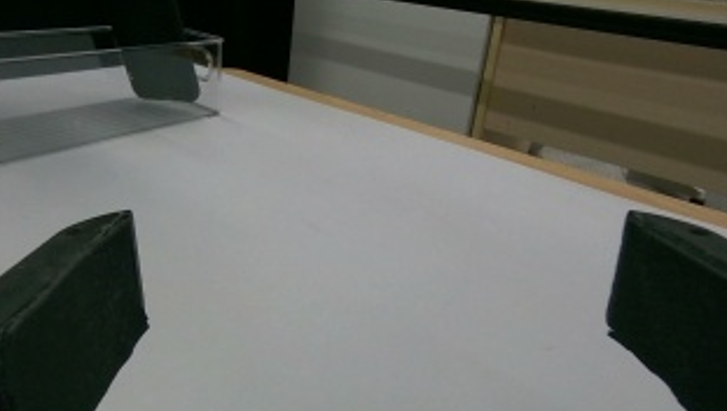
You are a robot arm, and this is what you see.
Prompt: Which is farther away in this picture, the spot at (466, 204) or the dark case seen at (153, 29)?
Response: The dark case seen at (153, 29).

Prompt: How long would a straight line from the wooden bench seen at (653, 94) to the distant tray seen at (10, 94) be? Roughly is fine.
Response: 137 cm.

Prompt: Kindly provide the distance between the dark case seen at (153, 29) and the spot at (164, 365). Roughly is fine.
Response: 35 cm.

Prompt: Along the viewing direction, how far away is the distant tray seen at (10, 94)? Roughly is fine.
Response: 33 cm.

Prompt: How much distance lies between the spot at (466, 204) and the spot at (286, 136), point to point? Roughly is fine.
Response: 18 cm.

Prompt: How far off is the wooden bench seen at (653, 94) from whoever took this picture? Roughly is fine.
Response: 129 cm.

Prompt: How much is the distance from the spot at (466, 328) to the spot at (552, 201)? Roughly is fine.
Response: 18 cm.

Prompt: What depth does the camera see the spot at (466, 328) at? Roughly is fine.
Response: 25 cm.

